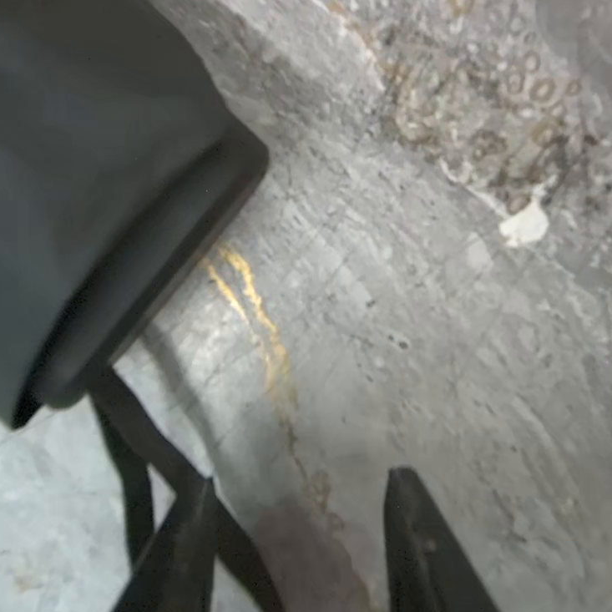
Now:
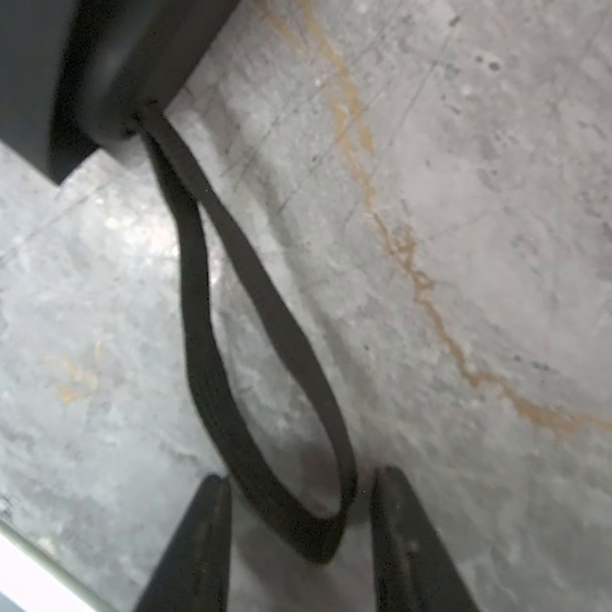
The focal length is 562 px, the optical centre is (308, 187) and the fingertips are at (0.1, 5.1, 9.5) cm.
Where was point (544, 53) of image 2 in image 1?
[446, 338]
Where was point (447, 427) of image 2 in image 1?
out of view
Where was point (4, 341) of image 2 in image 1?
out of view
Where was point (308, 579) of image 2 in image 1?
out of view
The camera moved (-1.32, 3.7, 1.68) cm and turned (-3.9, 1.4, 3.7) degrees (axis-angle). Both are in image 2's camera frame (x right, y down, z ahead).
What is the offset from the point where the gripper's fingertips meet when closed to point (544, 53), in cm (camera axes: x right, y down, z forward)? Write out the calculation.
In image 1: (446, 338)
Lens distortion: small
With the camera's turn undone = (446, 338) rotated by (3.9, -1.4, -3.7) degrees = (438, 288)
Shift in y = 288 - 53 = 235 px
Pixels from centre = 288 - 187 = 101 px
Depth = (focal length * move down - pixels from centre * move ahead) / shift = (562 * 3.7 - 101 * 1.68) / 235 = (2079.4 - 169.68) / 235 = 1909.72 / 235 = 8.1 cm
Right of the camera = (x - centre x) * depth / focal length = (544 - 308) * 8.1 / 562 = 3.4 cm
Down from the camera = (y - centre y) * depth / focal length = (53 - 187) * 8.1 / 562 = -1.9 cm
Offset = (right, down, depth) - fingertips = (3.4, -1.9, 8.1) - (0.1, 5.1, 9.5) = (3.3, -7.0, -1.4) cm
Would closing now pinch that exact spot? no
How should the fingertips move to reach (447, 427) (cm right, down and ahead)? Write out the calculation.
In image 1: out of view, so can't triangulate
Estimated depth: about 9.6 cm
Right of the camera: about 2.4 cm
Down from the camera: about 3.8 cm
Offset = (right, down, depth) - fingertips = (2.4, 3.8, 9.6) - (0.1, 5.1, 9.5) = (2.3, -1.3, 0.1) cm
Would closing now pinch that exact spot? maybe
